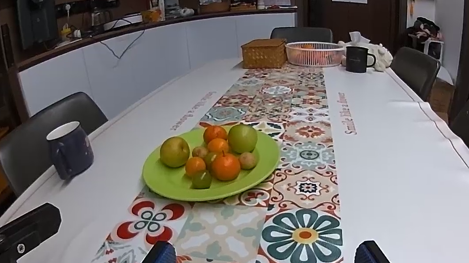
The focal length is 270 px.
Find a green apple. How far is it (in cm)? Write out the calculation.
Pixel: (174, 150)
Edge pixels: (165, 164), (184, 139)
Apparent size = √((184 − 165)² + (164 − 139)²) = 31 px
Real size ≈ 4.9 cm
Distance from the camera = focal length × real size / apparent size = 270 × 4.9 / 31 = 42.7 cm
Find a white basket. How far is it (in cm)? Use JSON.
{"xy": [311, 54], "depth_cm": 99.2}
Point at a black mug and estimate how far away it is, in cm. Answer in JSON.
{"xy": [68, 142], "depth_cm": 40.0}
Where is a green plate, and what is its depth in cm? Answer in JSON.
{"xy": [172, 183], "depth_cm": 38.0}
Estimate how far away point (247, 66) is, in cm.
103.8
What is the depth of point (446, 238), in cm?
27.3
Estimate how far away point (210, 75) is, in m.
1.000
